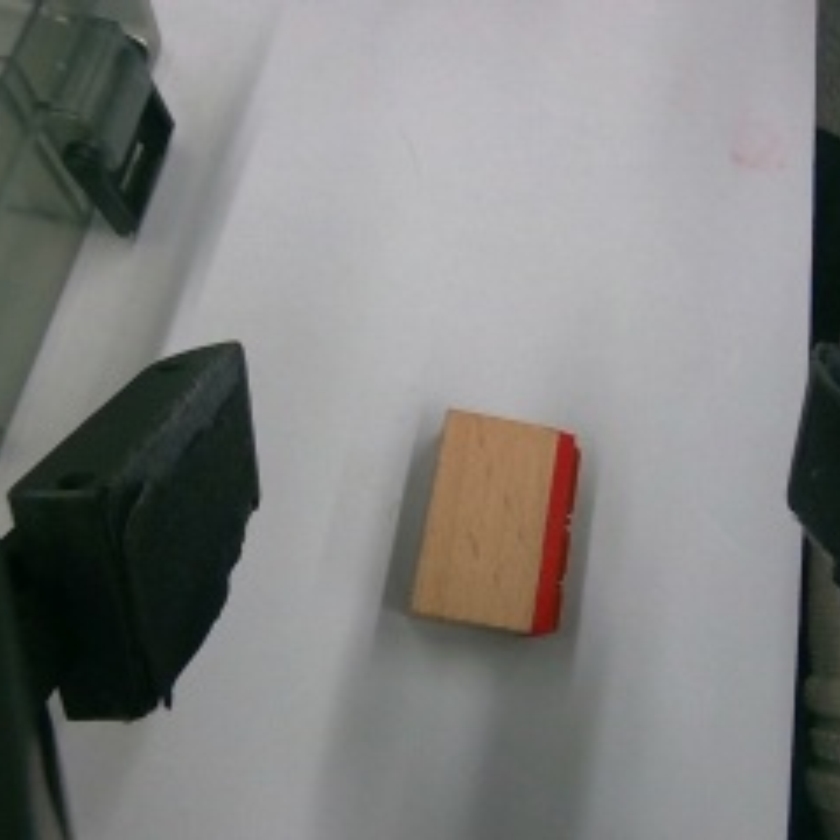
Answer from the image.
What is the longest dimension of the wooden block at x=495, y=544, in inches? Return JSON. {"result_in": 1.4}
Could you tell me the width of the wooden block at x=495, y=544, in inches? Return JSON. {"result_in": 1.0}
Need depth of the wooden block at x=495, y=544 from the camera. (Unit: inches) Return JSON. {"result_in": 5.0}
